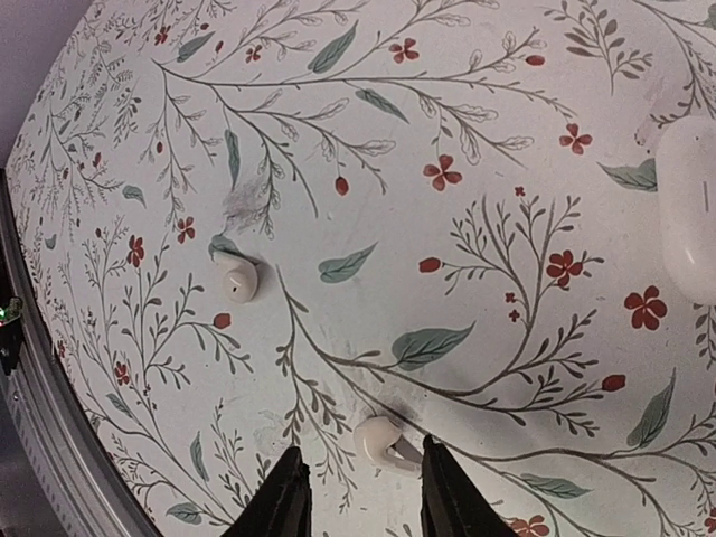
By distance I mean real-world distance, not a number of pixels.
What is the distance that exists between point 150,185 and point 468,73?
0.604ft

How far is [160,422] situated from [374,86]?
0.208 m

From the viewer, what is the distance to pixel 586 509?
10.9 centimetres

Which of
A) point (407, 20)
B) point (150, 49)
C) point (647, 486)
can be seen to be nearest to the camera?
point (647, 486)

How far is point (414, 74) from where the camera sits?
149 millimetres

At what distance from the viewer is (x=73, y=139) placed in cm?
25.4

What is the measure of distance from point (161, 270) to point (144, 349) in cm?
4.8

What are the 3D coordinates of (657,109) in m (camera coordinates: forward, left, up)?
(0.111, -0.119, 0.063)

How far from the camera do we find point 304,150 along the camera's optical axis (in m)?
0.165

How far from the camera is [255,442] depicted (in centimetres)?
16.1

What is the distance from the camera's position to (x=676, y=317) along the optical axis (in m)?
0.105

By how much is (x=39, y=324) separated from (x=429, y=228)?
333mm

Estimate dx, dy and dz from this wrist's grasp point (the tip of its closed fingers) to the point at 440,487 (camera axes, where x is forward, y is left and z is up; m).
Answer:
(-0.020, -0.016, 0.004)

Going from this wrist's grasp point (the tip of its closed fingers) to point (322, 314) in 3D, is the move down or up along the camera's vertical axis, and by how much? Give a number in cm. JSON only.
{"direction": "up", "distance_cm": 3.3}

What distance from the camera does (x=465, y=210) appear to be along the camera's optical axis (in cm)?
13.8

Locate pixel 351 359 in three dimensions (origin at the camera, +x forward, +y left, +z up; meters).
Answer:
(0.148, 0.003, -0.037)

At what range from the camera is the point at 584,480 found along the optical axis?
111mm

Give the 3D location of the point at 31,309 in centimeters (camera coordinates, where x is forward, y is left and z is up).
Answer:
(26.0, 30.1, -4.0)

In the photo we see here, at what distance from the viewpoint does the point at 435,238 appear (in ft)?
0.462

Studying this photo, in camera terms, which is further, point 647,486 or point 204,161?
point 204,161

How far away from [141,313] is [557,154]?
0.733 feet

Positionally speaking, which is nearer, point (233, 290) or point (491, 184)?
point (491, 184)

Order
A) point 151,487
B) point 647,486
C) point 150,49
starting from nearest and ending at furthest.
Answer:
point 647,486
point 151,487
point 150,49

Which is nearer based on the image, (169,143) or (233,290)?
(233,290)

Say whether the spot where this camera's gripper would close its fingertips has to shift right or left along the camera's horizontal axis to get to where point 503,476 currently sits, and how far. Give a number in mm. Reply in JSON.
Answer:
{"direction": "right", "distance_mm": 53}

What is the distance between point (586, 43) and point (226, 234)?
0.613ft

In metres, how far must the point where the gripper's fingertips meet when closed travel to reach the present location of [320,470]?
0.069
